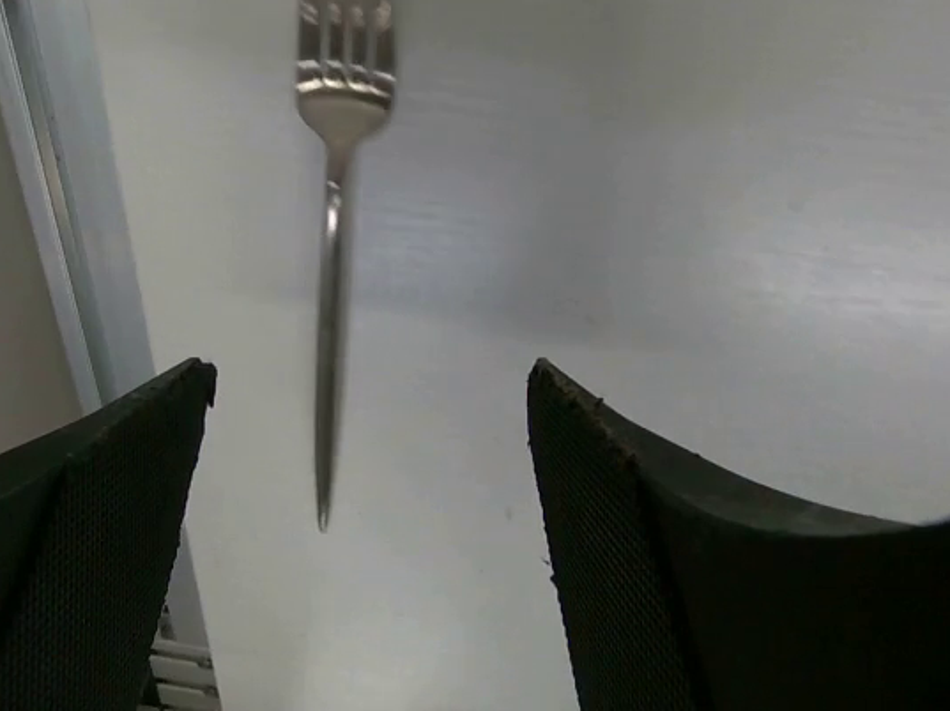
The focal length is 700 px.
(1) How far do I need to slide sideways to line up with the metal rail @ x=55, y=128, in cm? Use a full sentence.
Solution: Measured left/right from the fingertips, the metal rail @ x=55, y=128 sits 10.0 centimetres to the left.
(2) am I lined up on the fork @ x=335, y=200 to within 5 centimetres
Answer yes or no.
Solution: yes
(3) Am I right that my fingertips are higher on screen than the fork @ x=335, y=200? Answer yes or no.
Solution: No.
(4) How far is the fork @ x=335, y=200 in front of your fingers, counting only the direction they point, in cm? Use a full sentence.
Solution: The along-axis distance from the fingertips to the fork @ x=335, y=200 works out to 7.6 centimetres.
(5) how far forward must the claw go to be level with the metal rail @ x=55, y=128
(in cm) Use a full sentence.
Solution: The along-axis distance from the fingertips to the metal rail @ x=55, y=128 works out to 9.5 centimetres.
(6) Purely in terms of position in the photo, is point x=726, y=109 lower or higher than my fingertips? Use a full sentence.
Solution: Point x=726, y=109 is higher in the photo.
